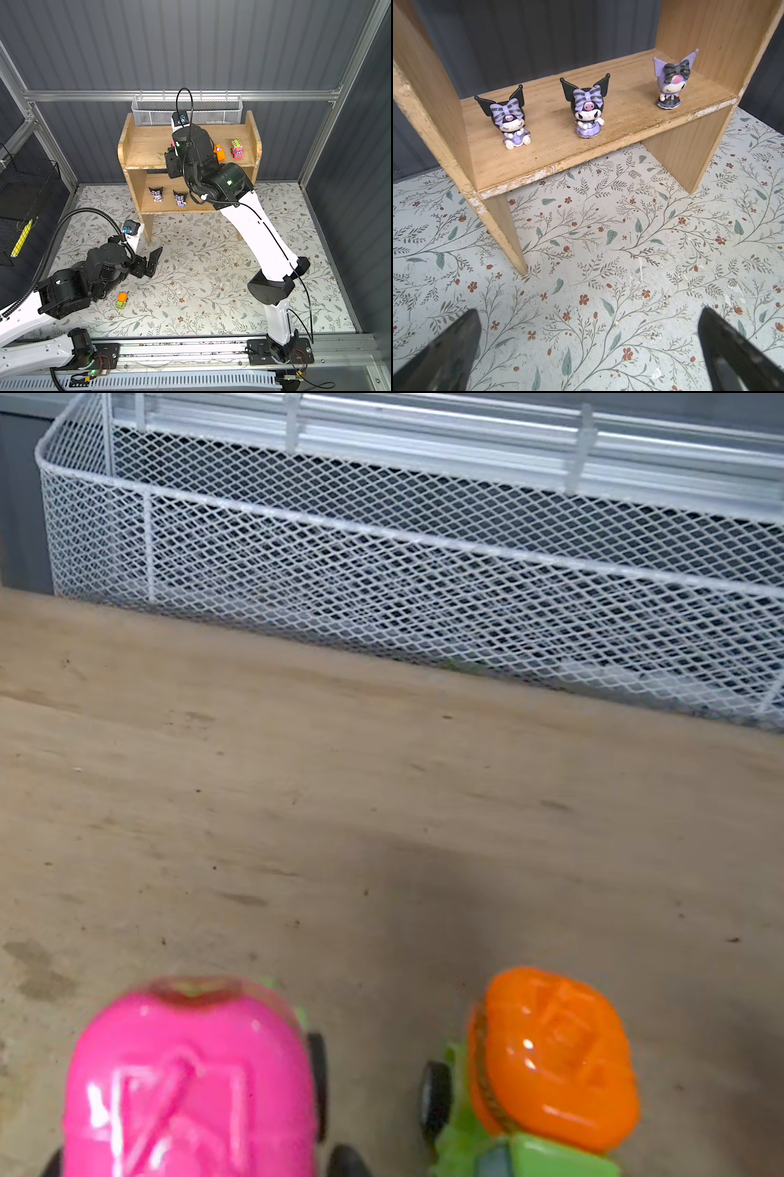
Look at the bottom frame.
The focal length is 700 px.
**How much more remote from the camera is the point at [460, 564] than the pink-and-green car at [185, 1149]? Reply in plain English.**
9.3 inches farther.

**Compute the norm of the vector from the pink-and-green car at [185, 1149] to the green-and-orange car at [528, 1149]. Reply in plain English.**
Somewhere around 3.0 inches.

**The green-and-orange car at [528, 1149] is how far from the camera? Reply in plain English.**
Depth: 4.9 inches.

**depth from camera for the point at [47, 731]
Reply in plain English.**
I'd say 8.3 inches.

